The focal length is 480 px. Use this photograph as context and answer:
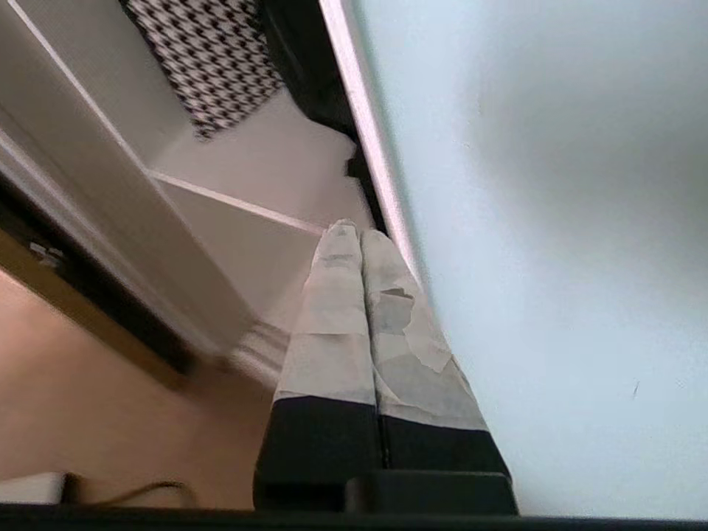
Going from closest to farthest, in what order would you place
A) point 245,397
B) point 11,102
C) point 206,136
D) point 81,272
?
point 11,102
point 206,136
point 81,272
point 245,397

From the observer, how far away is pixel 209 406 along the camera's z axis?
1020 mm

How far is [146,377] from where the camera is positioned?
1099mm

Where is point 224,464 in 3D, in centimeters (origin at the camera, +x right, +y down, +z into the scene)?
(-26.3, 40.2, 93.4)

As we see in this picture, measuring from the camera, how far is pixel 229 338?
98.3cm

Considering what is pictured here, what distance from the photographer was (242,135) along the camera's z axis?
26.37 inches

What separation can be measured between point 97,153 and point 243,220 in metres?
0.293

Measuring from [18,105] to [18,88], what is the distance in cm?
2.0

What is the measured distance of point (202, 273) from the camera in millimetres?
873

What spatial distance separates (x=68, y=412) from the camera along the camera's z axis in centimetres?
108.4

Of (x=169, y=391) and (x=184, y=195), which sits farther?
(x=169, y=391)

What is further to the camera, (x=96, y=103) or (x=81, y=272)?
(x=81, y=272)

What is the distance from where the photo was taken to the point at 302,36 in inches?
18.41

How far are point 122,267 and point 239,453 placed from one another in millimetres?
442

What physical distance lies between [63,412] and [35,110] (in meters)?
0.808

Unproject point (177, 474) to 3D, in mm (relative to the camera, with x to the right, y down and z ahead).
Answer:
(-363, 428, 939)

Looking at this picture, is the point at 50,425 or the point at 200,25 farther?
the point at 50,425

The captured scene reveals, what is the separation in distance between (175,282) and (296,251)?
11.03 inches

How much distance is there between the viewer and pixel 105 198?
2.282 feet

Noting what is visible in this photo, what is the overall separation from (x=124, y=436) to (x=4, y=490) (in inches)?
10.22

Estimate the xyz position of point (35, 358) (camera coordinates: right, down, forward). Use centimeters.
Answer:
(-87.0, 25.5, 121.4)

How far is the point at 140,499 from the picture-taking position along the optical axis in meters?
0.928

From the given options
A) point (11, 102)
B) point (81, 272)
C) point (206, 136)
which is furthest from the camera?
point (81, 272)
